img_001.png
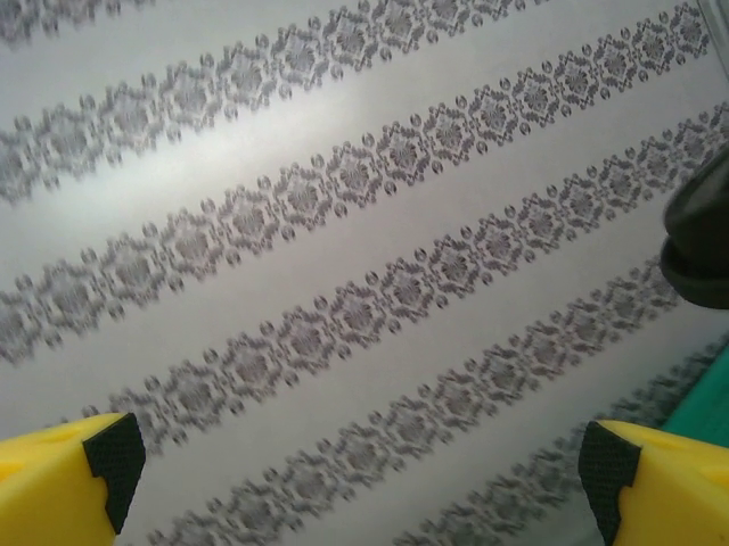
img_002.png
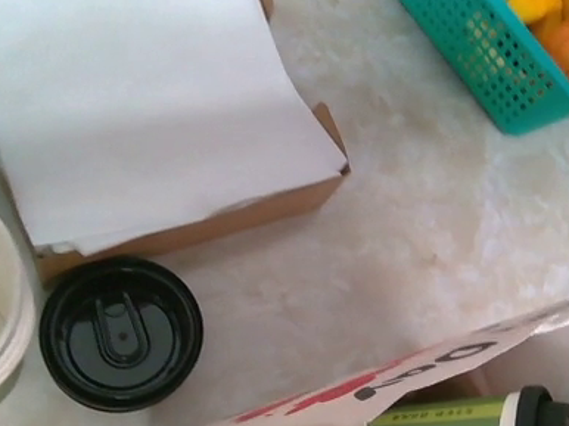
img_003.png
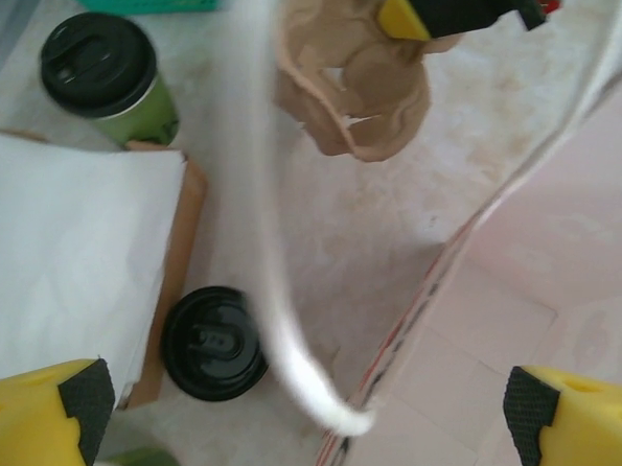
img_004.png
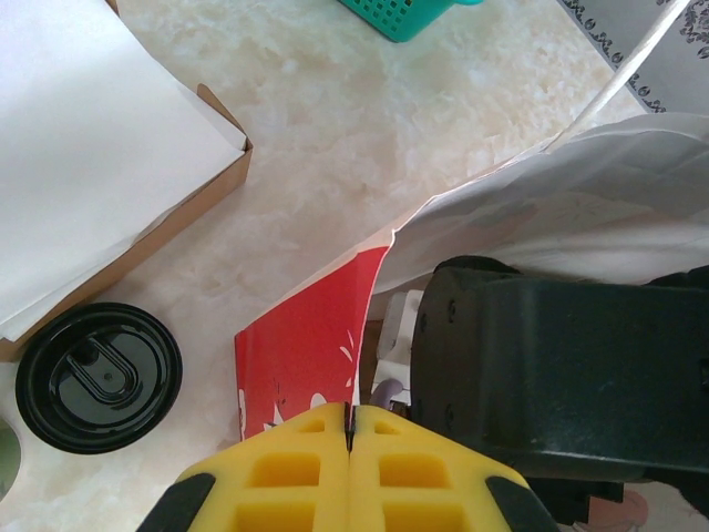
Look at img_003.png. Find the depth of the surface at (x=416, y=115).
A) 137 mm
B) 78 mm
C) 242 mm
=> C) 242 mm
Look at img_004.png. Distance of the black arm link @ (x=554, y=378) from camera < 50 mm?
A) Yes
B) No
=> B) No
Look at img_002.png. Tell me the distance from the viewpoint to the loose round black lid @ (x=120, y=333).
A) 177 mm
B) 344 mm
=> B) 344 mm
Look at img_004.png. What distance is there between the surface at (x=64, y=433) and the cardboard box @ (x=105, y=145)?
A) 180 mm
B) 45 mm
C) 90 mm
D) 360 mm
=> A) 180 mm
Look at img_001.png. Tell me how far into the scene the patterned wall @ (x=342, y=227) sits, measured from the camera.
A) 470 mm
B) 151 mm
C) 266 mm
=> A) 470 mm
